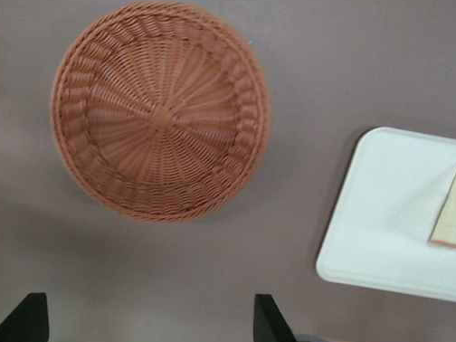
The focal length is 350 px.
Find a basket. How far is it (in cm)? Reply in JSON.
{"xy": [160, 100], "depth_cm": 50.1}
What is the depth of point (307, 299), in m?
0.617
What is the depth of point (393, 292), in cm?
60.8
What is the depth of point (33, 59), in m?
0.497
